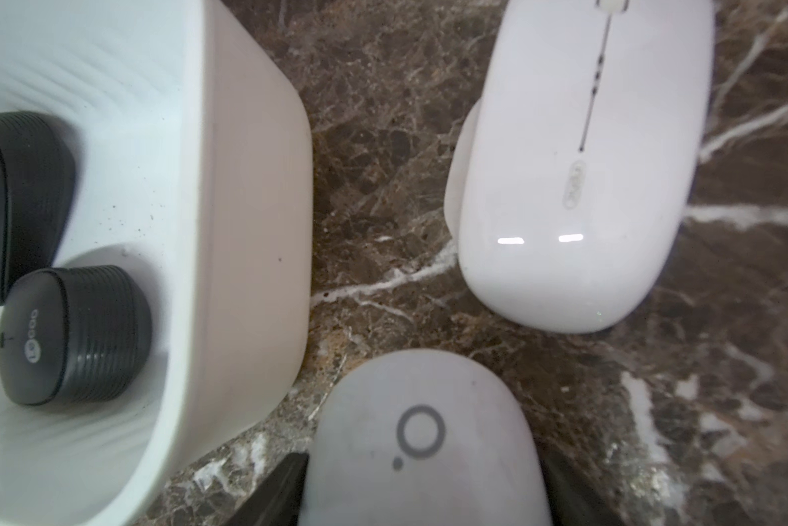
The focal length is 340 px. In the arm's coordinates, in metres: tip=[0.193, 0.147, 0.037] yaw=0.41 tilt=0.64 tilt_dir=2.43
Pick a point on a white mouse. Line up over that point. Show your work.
White mouse: pixel (453, 443)
Where the gripper would land: (419, 472)
Error right in the image: about 0.014 m
Error up in the image: about 0.015 m
Image right, in the arm's axes = (cos(yaw), sin(yaw)) = (cos(0.41), sin(0.41)) = (0.917, 0.399)
Image up, in the arm's axes = (-sin(yaw), cos(yaw)) = (-0.399, 0.917)
Move = error right * image right + error up * image up = 0.014 * (0.917, 0.399) + 0.015 * (-0.399, 0.917) = (0.007, 0.019) m
New position = tip + move = (0.193, 0.147) + (0.007, 0.019) = (0.200, 0.166) m
Distance to move = sqrt(0.007^2 + 0.019^2) = 0.02025 m
Lined up to begin with (within 0.02 m)? 0.02025 >= 0.02, so no
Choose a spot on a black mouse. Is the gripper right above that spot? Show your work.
Black mouse: pixel (20, 236)
Where the gripper would land: (419, 472)
Error right in the image: about -0.213 m
Error up in the image: about 0.077 m
Image right, in the arm's axes = (cos(yaw), sin(yaw)) = (cos(0.41), sin(0.41)) = (0.917, 0.399)
Image up, in the arm's axes = (-sin(yaw), cos(yaw)) = (-0.399, 0.917)
Move = error right * image right + error up * image up = -0.213 * (0.917, 0.399) + 0.077 * (-0.399, 0.917) = (-0.226, -0.014) m
New position = tip + move = (0.193, 0.147) + (-0.226, -0.014) = (-0.033, 0.133) m
Distance to move = sqrt((-0.226)^2 + (-0.014)^2) = 0.226 m
Lined up (within 0.02 m)? 0.226 >= 0.02, so no
